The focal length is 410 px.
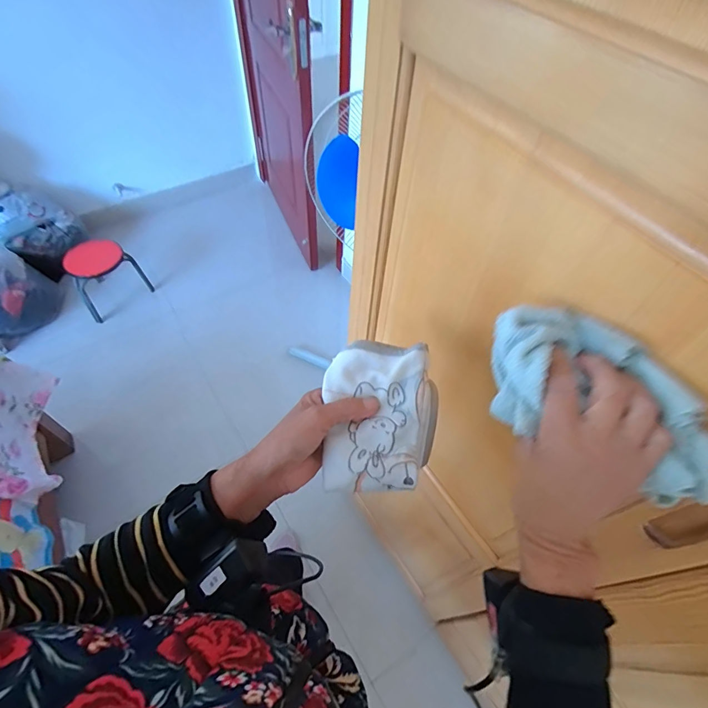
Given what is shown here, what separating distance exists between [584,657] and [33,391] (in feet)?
4.95

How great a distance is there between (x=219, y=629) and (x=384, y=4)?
50.2cm

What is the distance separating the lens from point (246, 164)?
2458mm

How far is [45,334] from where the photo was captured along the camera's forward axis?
1793 mm

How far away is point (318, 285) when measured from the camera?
2139 millimetres

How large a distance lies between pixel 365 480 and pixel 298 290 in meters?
1.85

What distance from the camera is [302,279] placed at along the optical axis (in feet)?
6.93

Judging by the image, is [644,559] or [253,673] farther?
[644,559]

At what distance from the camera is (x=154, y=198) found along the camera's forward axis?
236.4 centimetres

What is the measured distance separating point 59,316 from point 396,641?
1.87m

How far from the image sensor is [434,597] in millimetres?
1179

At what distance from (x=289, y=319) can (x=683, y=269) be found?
1986mm

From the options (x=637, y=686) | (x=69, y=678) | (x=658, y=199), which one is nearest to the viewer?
(x=69, y=678)

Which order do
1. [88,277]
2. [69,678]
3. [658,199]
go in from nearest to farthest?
1. [69,678]
2. [658,199]
3. [88,277]

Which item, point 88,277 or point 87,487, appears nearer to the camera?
point 87,487

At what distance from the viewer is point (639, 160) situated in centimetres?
24.1

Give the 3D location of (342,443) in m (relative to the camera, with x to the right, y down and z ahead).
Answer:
(-0.010, 0.081, 0.368)

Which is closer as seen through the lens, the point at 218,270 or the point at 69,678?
the point at 69,678

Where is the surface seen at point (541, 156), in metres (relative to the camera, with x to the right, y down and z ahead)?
(0.135, -0.142, 0.294)

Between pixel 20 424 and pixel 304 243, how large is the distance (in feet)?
4.28

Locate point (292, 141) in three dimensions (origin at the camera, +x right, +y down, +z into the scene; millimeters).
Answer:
(-283, -968, 1860)

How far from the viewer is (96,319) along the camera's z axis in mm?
1881

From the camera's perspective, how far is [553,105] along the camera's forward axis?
275 mm
